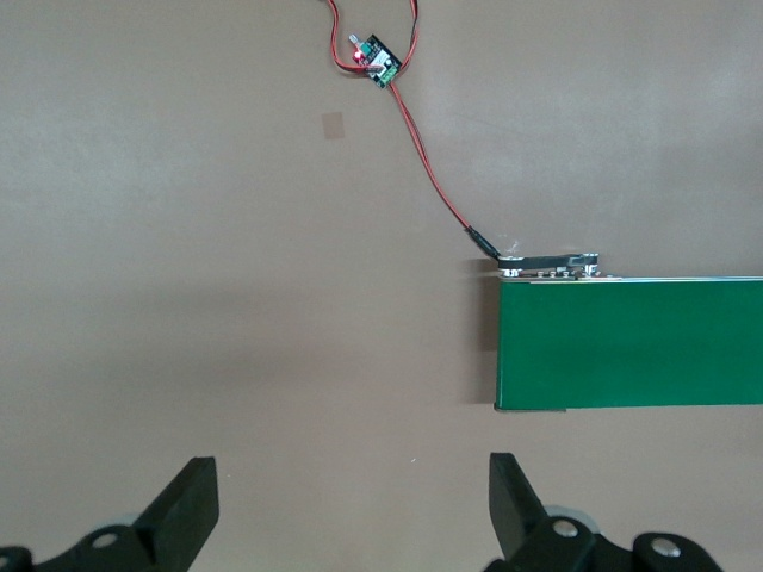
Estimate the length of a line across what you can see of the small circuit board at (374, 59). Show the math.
Actual size ≈ 6.7 cm
Endpoints: (351, 36), (393, 78)
Apparent size = √((393 − 351)² + (78 − 36)²) = 59 px
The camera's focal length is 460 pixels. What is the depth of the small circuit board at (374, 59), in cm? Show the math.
Distance from the camera = focal length × actual size ÷ apparent size = 460 × 6.7 ÷ 59 = 52.2 cm
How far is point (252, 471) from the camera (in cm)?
61.7
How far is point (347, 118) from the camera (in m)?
0.539
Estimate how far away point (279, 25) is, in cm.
51.9
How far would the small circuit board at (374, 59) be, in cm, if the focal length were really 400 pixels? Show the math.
Distance from the camera = focal length × actual size ÷ apparent size = 400 × 6.7 ÷ 59 = 45.4 cm
